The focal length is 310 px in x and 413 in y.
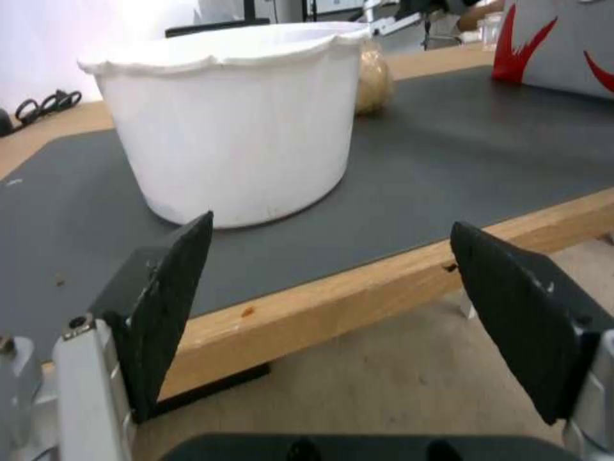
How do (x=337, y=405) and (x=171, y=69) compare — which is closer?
(x=171, y=69)

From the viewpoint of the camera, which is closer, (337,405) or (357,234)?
(357,234)

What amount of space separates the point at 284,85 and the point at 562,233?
209 mm

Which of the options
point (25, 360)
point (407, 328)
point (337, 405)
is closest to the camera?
point (25, 360)

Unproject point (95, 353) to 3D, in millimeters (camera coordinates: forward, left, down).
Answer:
(69, 47, 21)

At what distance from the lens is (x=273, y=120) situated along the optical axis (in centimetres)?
20.3

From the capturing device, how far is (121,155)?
376mm

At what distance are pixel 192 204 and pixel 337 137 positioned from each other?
117 millimetres

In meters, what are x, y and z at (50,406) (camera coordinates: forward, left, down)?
(0.069, 0.058, 0.030)

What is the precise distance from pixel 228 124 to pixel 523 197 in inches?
8.83

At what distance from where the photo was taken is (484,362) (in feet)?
3.491

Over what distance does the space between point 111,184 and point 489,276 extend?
339 millimetres

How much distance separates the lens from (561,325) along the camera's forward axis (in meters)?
0.077

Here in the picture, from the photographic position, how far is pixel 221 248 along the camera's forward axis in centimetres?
21.7

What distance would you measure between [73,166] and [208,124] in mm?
274

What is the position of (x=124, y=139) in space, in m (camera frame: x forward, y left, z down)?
(0.223, 0.132, -0.049)

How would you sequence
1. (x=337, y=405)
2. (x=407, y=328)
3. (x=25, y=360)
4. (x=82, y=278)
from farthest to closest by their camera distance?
1. (x=407, y=328)
2. (x=337, y=405)
3. (x=82, y=278)
4. (x=25, y=360)

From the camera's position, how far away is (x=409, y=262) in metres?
0.191

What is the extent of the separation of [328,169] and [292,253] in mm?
71

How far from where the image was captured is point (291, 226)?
0.757 feet

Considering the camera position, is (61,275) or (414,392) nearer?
(61,275)

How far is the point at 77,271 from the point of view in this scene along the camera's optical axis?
20.6cm

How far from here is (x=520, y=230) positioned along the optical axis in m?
0.210
